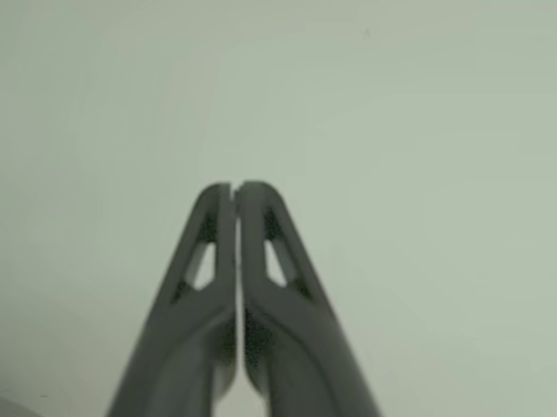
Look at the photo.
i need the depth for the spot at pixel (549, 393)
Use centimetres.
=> 86.0
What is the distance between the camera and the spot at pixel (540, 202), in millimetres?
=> 684
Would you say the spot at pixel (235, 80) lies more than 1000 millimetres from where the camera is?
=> no
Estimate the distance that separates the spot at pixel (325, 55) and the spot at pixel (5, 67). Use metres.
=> 0.290
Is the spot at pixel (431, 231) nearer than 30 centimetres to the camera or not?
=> no
